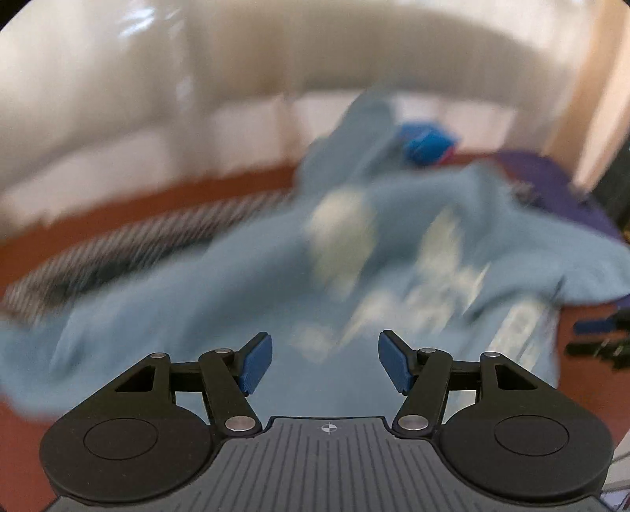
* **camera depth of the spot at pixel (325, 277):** 29.8 centimetres
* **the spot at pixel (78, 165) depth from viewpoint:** 41.7 centimetres
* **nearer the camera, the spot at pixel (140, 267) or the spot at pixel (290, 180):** The spot at pixel (140, 267)
